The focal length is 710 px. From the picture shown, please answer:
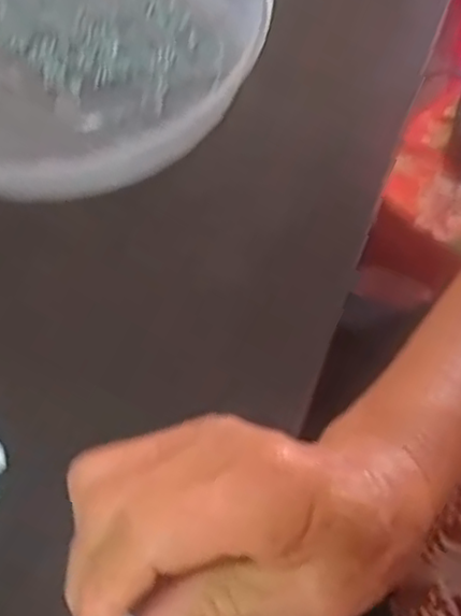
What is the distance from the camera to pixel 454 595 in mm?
342

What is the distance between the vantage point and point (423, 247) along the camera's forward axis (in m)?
0.749

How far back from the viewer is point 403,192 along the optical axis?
0.759m

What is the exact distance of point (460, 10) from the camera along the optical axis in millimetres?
1091

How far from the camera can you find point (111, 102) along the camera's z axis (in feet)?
1.351

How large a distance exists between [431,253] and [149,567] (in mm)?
616

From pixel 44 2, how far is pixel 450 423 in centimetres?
36.0

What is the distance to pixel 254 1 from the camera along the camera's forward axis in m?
0.425

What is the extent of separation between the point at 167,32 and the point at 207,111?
3.57 inches

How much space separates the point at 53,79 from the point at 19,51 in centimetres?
3.5

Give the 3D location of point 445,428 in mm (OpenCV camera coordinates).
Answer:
(77, 44, 256)

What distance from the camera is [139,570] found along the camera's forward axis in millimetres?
192

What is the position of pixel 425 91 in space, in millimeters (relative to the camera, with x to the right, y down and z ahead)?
(221, -245, 826)

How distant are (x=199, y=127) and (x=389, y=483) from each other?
0.739ft

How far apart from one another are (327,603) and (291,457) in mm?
44

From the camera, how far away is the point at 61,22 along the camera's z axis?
0.445m

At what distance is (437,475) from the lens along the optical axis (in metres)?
0.247

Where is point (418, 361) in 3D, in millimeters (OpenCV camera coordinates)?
(73, 21, 278)
